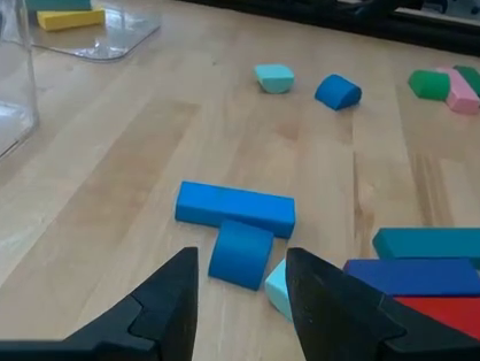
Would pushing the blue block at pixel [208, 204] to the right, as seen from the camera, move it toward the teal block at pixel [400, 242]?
yes
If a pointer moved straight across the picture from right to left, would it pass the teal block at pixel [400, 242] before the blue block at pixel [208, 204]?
yes
